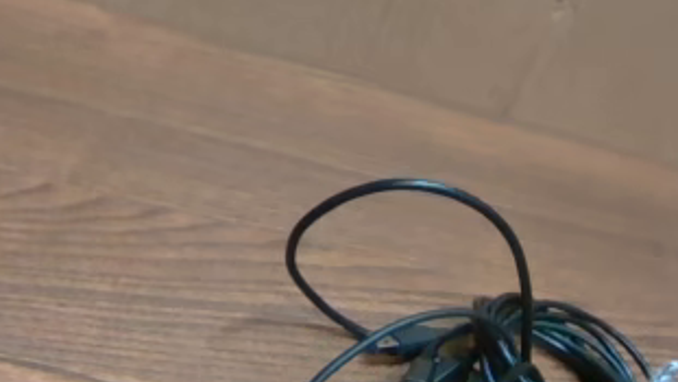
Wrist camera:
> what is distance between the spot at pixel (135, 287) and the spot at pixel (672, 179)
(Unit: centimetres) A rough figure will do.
Around 55 centimetres.
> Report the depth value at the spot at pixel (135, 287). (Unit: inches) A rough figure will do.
That's 13 inches.
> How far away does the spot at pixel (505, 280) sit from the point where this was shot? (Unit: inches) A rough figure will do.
Its depth is about 18 inches.
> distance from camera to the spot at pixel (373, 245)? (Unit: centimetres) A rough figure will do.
43 centimetres from the camera.
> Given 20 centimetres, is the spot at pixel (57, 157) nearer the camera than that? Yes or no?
no
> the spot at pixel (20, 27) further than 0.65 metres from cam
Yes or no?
no
